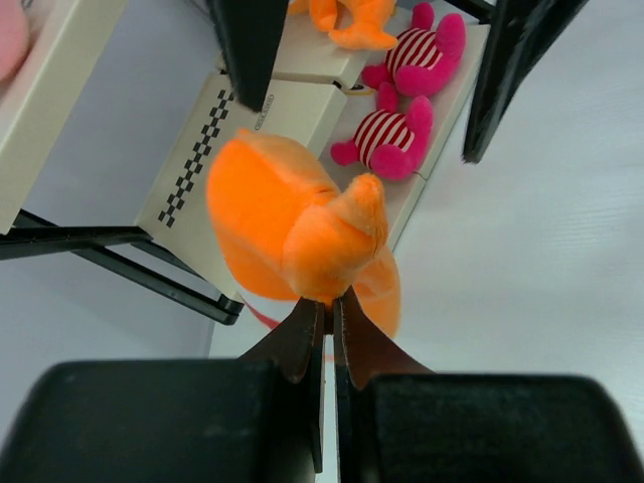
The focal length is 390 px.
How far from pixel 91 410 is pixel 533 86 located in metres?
0.597

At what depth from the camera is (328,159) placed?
0.568 metres

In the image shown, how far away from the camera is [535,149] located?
1.582ft

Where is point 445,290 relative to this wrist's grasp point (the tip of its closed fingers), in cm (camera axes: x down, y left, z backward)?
(4.1, -14.7, -34.5)

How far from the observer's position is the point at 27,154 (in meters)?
0.220

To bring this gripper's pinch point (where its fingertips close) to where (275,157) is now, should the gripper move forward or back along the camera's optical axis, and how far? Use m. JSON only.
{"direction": "back", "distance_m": 0.021}

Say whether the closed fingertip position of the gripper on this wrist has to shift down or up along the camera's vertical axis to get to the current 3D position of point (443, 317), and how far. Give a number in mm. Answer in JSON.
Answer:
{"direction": "down", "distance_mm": 74}

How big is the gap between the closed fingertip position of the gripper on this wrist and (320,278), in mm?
32

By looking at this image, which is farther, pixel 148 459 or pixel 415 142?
pixel 415 142

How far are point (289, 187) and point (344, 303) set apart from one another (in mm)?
39

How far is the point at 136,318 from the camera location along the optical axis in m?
0.634

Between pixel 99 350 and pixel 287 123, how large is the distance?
452 millimetres

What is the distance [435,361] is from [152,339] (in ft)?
1.511

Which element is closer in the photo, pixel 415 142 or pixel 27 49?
pixel 27 49

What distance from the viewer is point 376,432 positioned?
35mm

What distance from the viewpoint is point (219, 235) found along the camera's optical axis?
14.0 cm

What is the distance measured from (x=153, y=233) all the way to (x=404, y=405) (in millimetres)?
512

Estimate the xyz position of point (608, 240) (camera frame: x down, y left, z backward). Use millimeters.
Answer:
(-1, -298, -412)

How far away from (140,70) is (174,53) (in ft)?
0.282

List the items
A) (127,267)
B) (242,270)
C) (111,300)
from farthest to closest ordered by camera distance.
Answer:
1. (111,300)
2. (127,267)
3. (242,270)

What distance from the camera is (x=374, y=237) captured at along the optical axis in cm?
11.5

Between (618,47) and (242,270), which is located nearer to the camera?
(242,270)

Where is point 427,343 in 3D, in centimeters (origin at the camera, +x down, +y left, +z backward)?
(12.6, -12.4, -48.7)

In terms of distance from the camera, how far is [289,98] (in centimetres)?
41.3

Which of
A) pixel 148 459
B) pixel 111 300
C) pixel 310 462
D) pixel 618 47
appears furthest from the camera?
pixel 111 300

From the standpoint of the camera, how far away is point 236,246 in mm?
136

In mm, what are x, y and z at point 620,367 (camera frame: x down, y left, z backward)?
(122, -284, -376)
